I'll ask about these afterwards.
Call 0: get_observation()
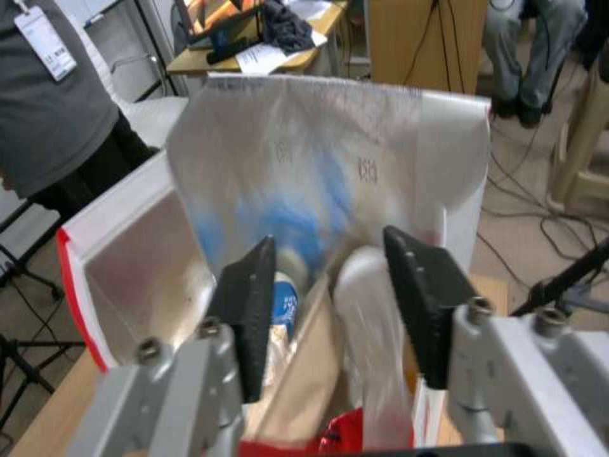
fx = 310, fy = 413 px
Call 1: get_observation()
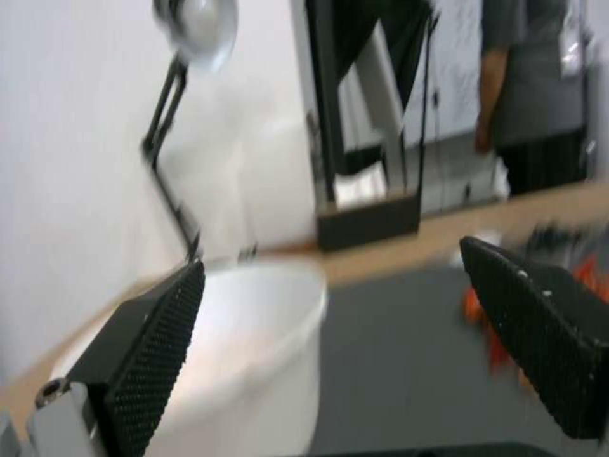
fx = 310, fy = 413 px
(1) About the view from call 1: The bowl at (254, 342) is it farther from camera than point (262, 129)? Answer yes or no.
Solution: No.
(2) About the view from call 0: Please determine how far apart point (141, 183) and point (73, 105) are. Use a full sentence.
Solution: A string stretched from point (141, 183) to point (73, 105) would measure 31 inches.
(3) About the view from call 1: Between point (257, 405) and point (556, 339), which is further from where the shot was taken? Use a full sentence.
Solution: Between point (556, 339) and point (257, 405), the one lying at greater depth is point (257, 405).
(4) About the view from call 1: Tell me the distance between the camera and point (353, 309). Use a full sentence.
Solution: From the lens, point (353, 309) is about 18 inches away.
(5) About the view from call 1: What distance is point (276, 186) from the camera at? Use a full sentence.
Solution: The image puts point (276, 186) at a depth of 30 inches.
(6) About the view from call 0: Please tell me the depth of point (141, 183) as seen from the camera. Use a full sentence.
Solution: Point (141, 183) is at a depth of 9 inches.
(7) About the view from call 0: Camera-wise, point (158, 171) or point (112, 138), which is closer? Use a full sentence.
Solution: Looking at point (158, 171) and point (112, 138), what sits nearer the lens is point (158, 171).
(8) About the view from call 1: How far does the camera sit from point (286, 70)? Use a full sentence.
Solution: The image puts point (286, 70) at a depth of 29 inches.
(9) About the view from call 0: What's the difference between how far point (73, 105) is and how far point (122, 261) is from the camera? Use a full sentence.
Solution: The additional distance from the camera to point (73, 105), beyond point (122, 261), is 22 inches.
